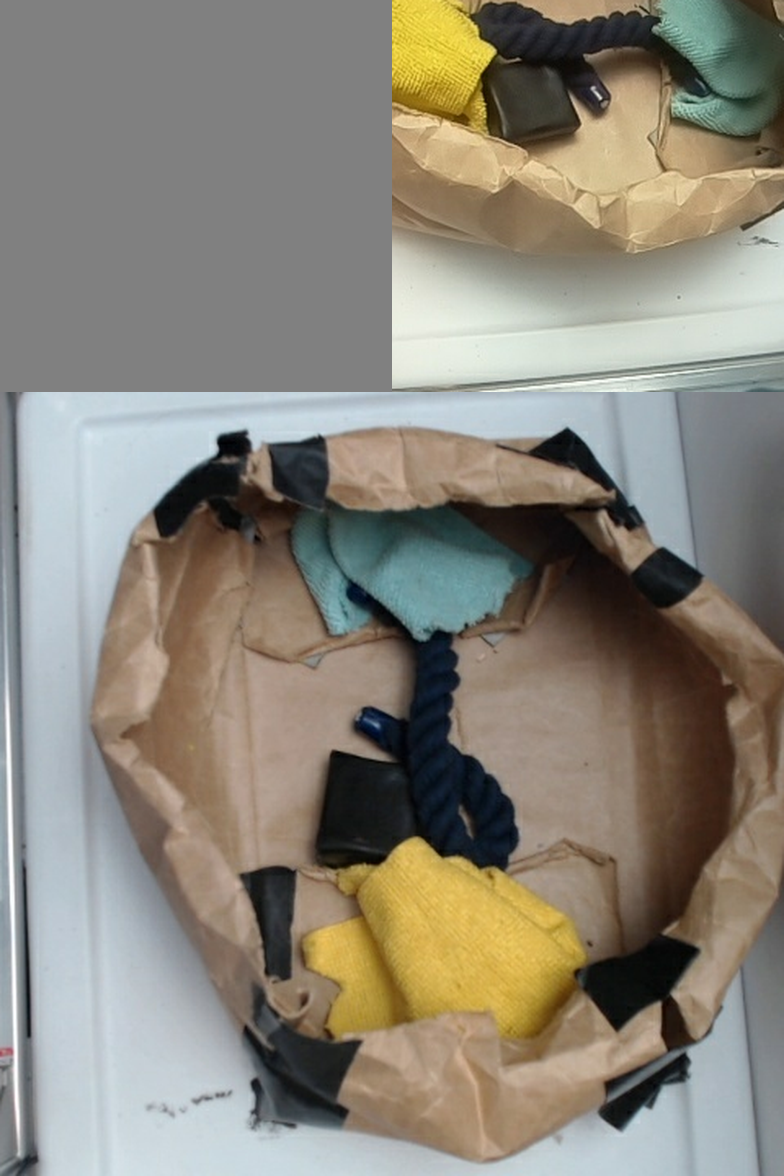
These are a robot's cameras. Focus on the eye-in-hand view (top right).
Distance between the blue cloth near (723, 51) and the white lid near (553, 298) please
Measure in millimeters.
About 157 millimeters apart.
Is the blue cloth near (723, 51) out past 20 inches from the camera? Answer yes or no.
No.
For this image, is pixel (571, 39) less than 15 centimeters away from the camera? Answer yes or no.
No.
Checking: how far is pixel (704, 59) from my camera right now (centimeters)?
I'd estimate 28.0 centimeters.
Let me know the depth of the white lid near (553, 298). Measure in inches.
I'd say 10.6 inches.
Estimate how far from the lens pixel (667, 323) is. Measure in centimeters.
27.5 centimeters, roughly.
